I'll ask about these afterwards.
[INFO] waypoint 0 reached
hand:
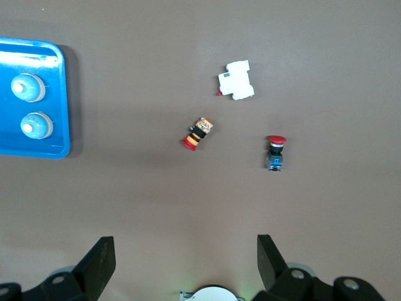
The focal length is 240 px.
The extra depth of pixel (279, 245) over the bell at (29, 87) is 12.5 centimeters.
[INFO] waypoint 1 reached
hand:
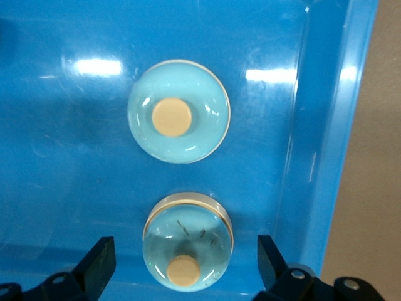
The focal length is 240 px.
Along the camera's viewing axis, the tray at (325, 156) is 13.8 centimeters out.
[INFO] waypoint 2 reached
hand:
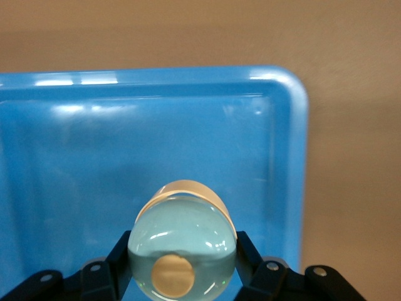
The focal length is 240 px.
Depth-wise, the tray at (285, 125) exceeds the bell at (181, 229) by 10.6 centimeters.
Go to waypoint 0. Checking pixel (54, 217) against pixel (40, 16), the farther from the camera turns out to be pixel (54, 217).
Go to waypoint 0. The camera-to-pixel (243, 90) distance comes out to 51.8 centimeters.
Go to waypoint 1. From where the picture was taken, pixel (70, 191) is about 18.0 centimeters away.
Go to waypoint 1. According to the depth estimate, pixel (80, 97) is 16.4 centimeters from the camera.
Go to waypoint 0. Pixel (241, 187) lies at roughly 61.6 centimeters from the camera.
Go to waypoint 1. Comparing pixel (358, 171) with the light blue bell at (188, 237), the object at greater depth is pixel (358, 171).
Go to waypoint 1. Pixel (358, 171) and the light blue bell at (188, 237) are 12.8 centimeters apart.
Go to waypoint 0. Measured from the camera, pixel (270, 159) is 56.0 centimeters away.
